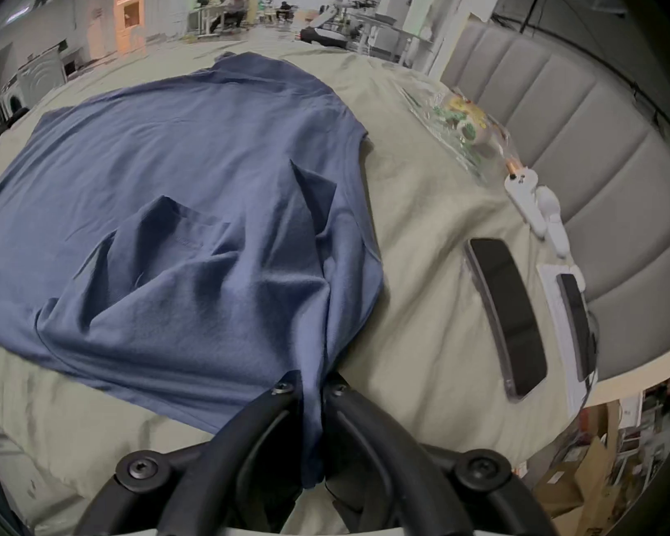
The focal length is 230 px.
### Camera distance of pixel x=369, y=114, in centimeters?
32.4

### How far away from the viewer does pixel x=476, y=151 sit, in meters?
0.372

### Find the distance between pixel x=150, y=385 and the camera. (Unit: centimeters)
9.5

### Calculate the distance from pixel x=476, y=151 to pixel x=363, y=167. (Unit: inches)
11.9

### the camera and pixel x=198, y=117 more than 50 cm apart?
nope

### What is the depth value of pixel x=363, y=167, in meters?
0.244

